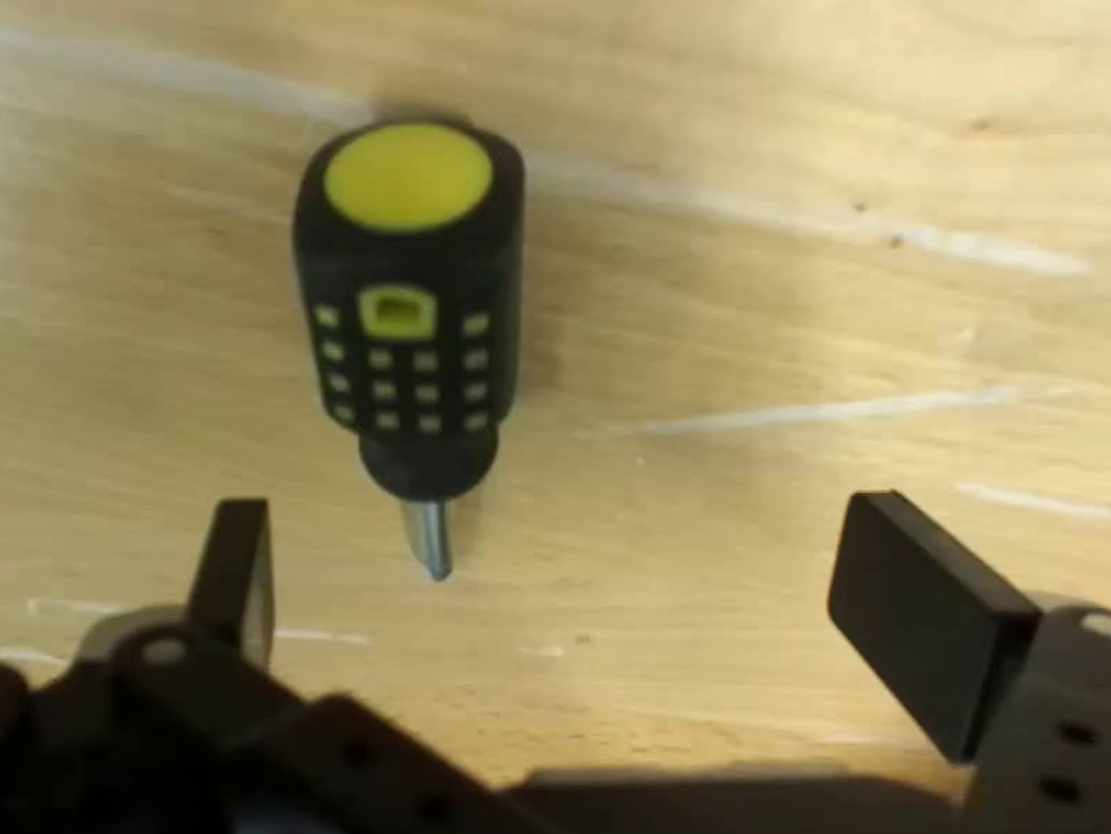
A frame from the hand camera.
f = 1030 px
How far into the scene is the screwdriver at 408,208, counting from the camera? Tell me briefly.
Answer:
135 millimetres, roughly.
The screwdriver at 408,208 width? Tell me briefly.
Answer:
Something like 30 millimetres.
